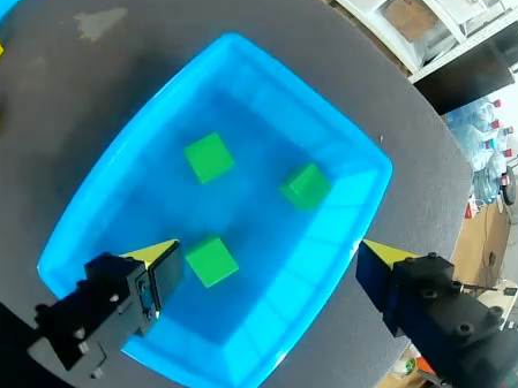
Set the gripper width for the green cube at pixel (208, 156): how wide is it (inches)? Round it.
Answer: 1
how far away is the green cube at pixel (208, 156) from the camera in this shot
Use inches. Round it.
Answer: 7
